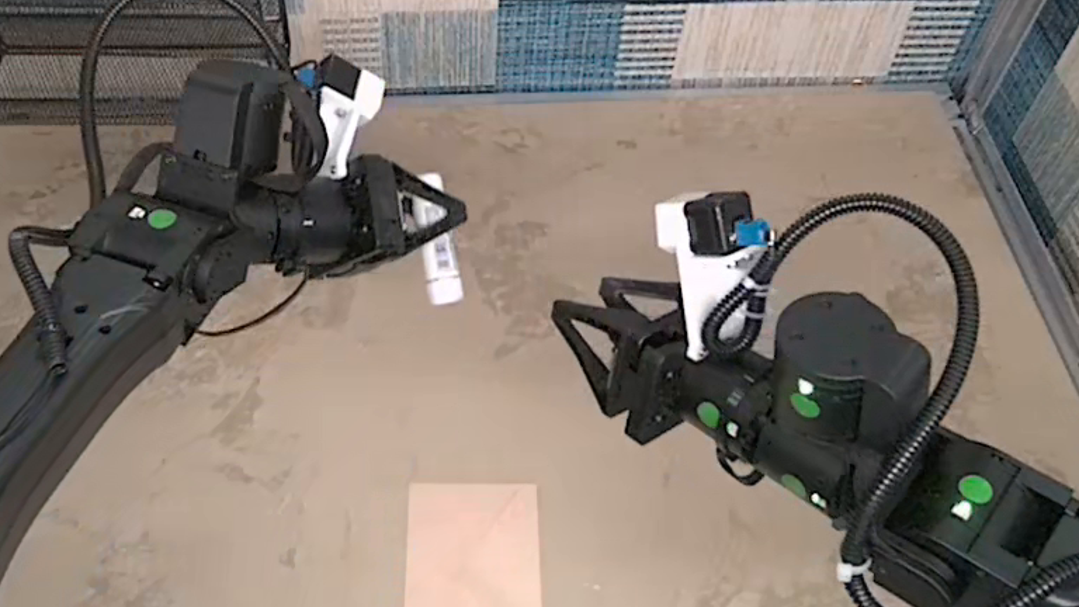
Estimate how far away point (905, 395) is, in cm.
49.6
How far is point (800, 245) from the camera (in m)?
0.58
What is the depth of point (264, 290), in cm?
106.7
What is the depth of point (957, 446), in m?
0.55
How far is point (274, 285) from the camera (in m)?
1.07
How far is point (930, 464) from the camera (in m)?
0.55
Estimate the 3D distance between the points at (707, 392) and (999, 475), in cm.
14.9
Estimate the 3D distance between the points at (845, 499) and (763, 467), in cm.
4.4
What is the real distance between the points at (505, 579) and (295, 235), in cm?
38.5
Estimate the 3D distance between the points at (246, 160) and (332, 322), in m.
0.43
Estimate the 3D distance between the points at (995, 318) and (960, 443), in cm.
55.6
